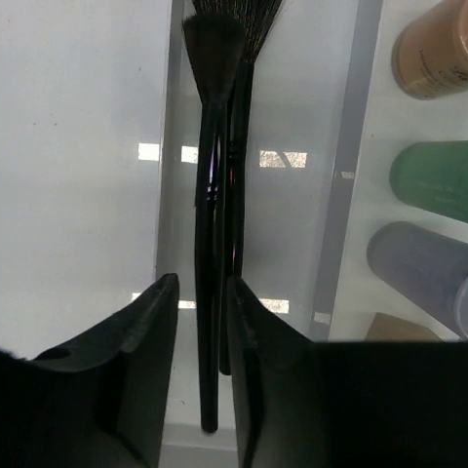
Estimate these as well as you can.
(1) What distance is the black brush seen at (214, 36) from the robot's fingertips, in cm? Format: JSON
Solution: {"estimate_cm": 9}
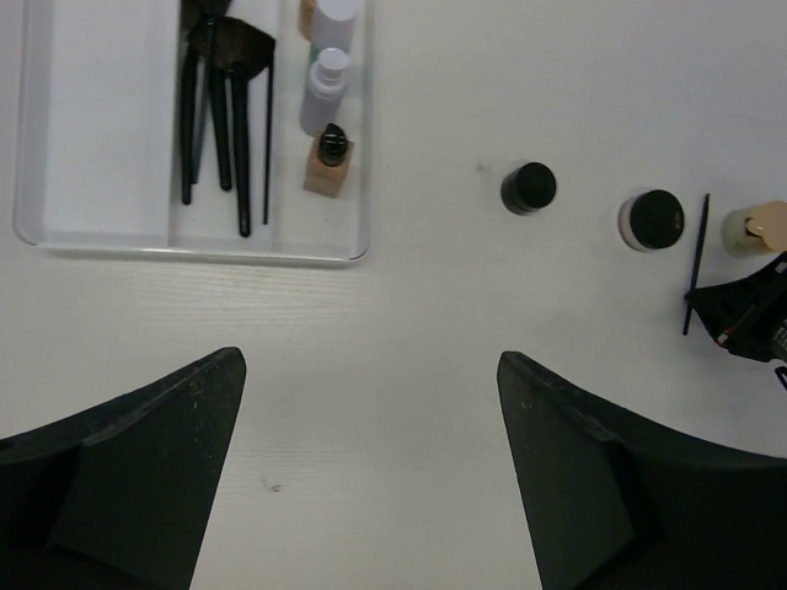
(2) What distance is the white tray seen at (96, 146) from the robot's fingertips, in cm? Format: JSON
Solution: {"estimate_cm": 37}
